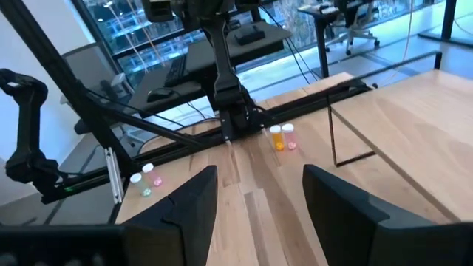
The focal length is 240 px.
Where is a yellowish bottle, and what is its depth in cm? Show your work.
Position in the image: (275, 129)
Opposite edges: (274, 125), (280, 150)
Size in pixels = sqrt((280 - 274)^2 + (150 - 125)^2) = 26 px
True size: about 6.2 cm
Distance = focal length * true size / size in pixels = 240 * 6.2 / 26 = 57.2 cm
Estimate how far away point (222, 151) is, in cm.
66.7
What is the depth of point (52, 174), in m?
0.696
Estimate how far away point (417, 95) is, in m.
0.371
